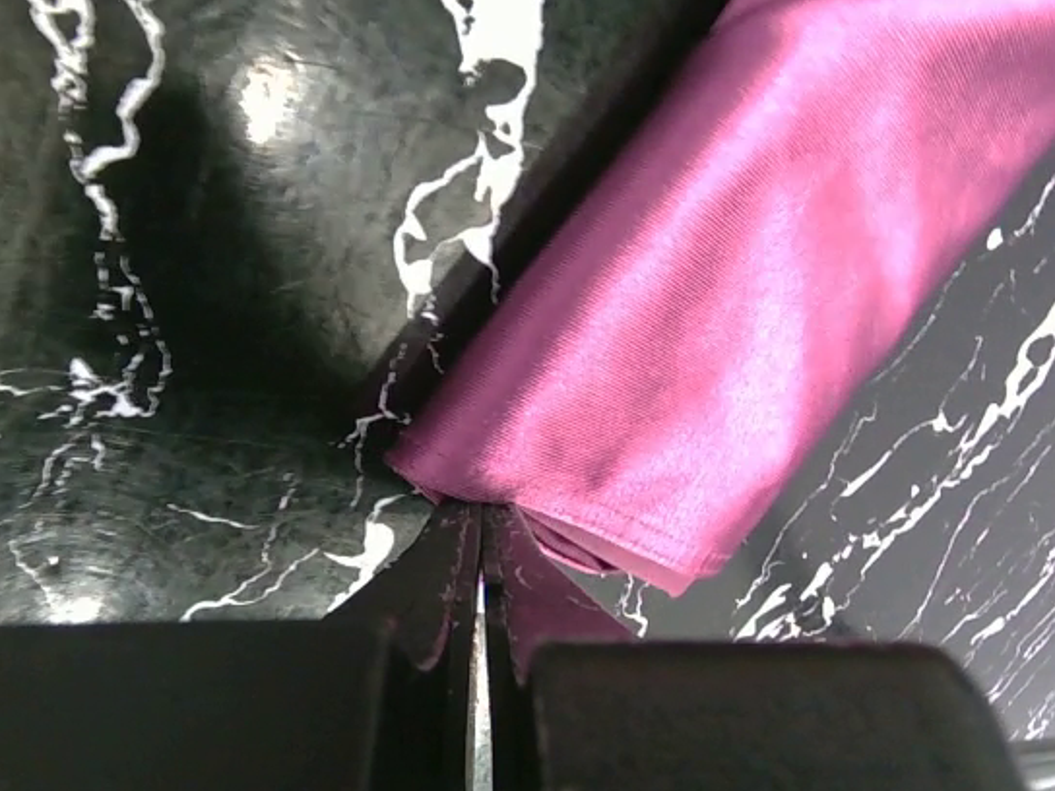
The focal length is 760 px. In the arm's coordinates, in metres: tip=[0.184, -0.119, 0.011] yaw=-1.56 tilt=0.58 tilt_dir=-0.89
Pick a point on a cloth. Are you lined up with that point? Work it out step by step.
Cloth: pixel (869, 97)
Spot straight below the gripper: (474, 494)
Offset right in the picture ≈ 0.076 m
Offset up in the picture ≈ 0.073 m
Picture right, in the arm's axes = (cos(yaw), sin(yaw)) = (cos(-1.56), sin(-1.56)) = (0.011, -1.000)
Picture up, in the arm's axes = (-sin(yaw), cos(yaw)) = (1.000, 0.011)
Move = offset right × picture right + offset up × picture up = 0.076 × (0.011, -1.000) + 0.073 × (1.000, 0.011) = (0.074, -0.075) m
Goal = tip + move = (0.184, -0.119) + (0.074, -0.075) = (0.258, -0.194) m
Distance to move = √(0.074² + (-0.075)²) = 0.105 m
Lined up (within 0.02 m)? 0.105 ≥ 0.02, so no
